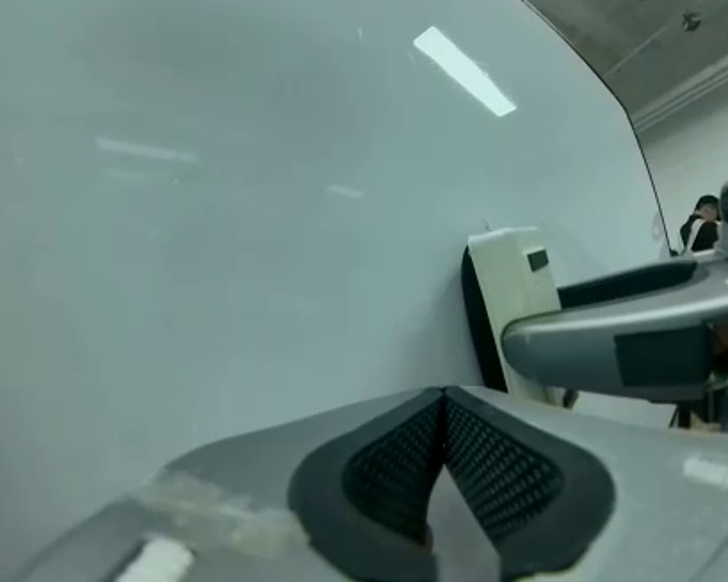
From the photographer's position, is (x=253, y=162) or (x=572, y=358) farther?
(x=253, y=162)

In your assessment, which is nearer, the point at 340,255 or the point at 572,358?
the point at 572,358

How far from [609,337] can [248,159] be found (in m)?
0.175

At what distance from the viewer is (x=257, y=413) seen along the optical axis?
0.402 feet

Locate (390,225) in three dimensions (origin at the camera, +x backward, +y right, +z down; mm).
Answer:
(-152, 15, -38)

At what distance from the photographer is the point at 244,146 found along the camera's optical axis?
128 mm

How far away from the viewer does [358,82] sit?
152mm

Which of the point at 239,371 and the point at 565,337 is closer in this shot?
the point at 565,337

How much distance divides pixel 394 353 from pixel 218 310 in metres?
0.089

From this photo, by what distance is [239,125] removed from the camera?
5.02 inches

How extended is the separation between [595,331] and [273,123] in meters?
0.180

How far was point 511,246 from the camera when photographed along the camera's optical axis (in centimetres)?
10.8

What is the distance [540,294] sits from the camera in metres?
0.110

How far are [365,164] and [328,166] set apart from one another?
23 millimetres

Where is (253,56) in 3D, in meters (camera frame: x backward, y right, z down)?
(-0.130, -0.078, -0.139)

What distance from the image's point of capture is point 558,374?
0.268 ft

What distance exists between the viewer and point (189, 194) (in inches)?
4.68

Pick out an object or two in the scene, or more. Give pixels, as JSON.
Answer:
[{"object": "whiteboard", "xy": [178, 180]}]
